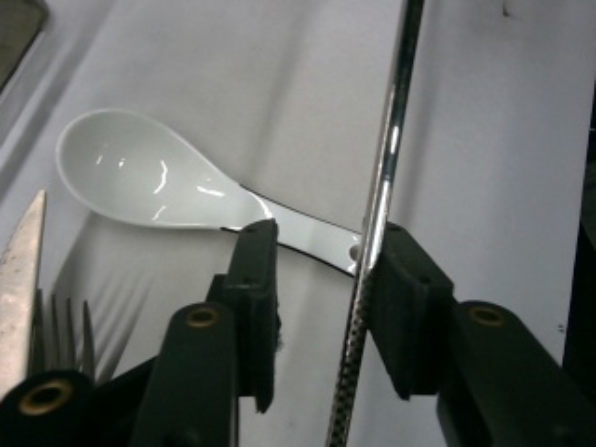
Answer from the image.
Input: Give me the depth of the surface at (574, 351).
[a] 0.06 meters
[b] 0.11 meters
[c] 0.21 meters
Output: c
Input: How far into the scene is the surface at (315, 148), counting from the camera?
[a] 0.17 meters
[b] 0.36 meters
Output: a
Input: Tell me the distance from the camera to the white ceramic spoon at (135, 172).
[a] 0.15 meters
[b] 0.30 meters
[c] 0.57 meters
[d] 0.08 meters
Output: a
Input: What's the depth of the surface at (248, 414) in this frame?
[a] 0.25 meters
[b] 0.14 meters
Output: b
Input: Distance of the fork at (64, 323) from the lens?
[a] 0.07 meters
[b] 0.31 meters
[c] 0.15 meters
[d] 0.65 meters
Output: c
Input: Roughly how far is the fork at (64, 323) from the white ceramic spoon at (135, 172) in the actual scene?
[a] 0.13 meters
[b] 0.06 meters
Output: b
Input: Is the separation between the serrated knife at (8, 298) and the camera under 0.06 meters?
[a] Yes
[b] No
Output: b
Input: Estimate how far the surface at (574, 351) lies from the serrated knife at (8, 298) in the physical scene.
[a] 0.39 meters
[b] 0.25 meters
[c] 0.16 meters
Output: b
